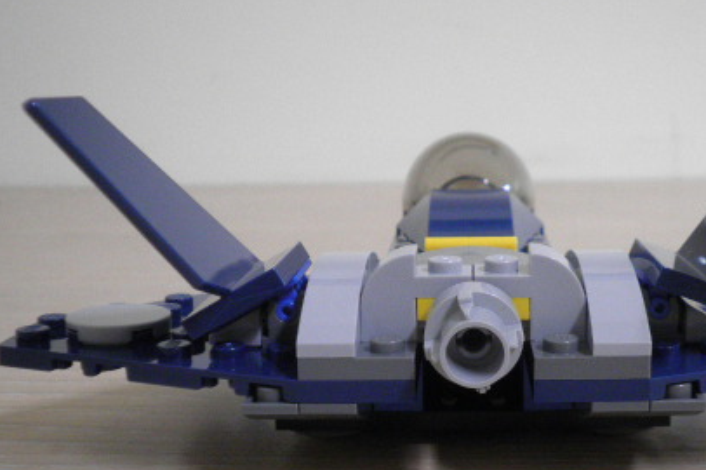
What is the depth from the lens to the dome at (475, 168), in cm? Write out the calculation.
Opposite edges: (403, 188), (531, 184)
True span across the view ≈ 3.2 cm
Span in the image = √((531 - 403)² + (188 - 184)²) = 128 px
Focal length ≈ 1000 px
Depth = focal length · true span / span in the image = 1000 · 3.2 / 128 = 25.0 cm
